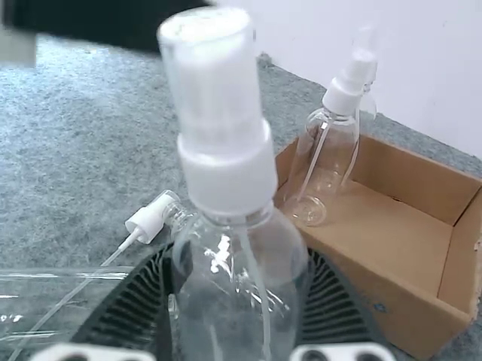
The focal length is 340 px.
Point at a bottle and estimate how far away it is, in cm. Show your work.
Location: (325, 154)
Edge pixels: (304, 128), (357, 142)
Span in pixels = √((357 − 304)² + (142 − 128)²) = 55 px
Actual span ≈ 4.3 cm
Distance from the camera = focal length × actual span / span in pixels = 340 × 4.3 / 55 = 26.6 cm
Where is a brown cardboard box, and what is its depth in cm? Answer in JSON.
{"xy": [401, 232], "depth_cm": 28.9}
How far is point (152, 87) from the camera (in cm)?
43.6
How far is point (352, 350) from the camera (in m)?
0.074
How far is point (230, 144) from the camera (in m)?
0.074
